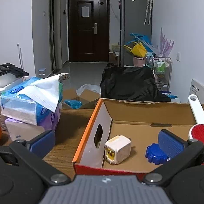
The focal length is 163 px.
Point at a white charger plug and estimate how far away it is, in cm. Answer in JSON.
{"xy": [118, 149], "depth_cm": 27.8}
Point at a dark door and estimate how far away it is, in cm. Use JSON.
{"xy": [88, 26], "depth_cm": 427.9}
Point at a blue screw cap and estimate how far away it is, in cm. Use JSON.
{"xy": [154, 153], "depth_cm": 29.3}
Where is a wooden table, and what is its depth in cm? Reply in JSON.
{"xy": [62, 148], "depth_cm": 33.3}
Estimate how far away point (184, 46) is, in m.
1.52
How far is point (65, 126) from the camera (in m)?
0.41
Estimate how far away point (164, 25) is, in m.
2.04
